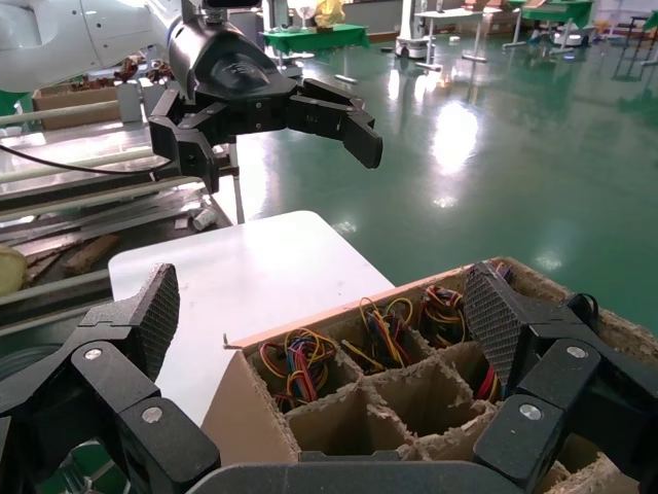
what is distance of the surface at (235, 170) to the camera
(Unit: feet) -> 4.7
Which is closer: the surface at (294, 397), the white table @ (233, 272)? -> surface at (294, 397)
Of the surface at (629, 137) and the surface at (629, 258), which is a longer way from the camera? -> surface at (629, 137)
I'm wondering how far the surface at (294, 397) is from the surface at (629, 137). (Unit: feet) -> 14.2
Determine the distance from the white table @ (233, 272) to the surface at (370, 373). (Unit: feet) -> 1.9
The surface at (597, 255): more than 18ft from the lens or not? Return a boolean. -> False
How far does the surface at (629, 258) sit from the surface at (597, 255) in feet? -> 0.5
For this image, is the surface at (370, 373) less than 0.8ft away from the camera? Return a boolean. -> False
